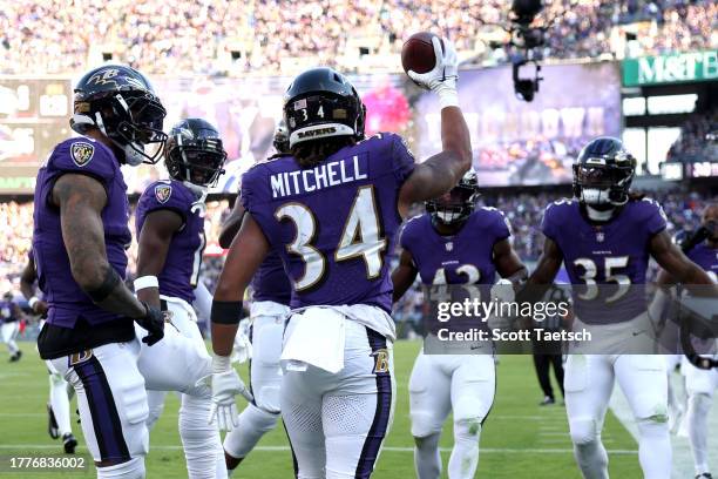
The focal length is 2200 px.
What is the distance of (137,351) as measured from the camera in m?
8.80

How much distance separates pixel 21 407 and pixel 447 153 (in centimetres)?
1800

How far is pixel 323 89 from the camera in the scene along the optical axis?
26.0 feet

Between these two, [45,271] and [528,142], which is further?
[528,142]

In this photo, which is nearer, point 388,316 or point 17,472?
point 388,316

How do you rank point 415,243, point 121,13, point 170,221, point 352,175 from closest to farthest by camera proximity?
point 352,175
point 170,221
point 415,243
point 121,13

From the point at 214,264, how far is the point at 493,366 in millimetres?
56713

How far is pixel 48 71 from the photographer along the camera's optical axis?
71.5 m

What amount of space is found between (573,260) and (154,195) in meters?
2.61

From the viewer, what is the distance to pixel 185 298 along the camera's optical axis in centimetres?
1210

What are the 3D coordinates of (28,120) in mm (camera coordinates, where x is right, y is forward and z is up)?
(-9842, 65500, 3549)

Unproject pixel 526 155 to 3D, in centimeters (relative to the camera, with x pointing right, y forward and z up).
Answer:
(498, 6544, 250)

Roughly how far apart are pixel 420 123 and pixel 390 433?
150 ft

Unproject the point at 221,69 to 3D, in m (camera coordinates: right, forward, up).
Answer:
(-4.45, 71.00, 5.48)

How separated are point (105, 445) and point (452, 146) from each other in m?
1.75

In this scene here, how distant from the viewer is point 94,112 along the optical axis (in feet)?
29.1

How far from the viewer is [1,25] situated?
73062 mm

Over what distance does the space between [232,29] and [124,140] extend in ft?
211

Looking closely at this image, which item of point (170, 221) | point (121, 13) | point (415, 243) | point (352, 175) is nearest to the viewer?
point (352, 175)

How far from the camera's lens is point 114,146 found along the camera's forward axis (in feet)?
29.4

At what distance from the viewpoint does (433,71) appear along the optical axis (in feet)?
26.9

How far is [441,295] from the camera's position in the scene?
13250 millimetres

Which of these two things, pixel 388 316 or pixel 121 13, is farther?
pixel 121 13
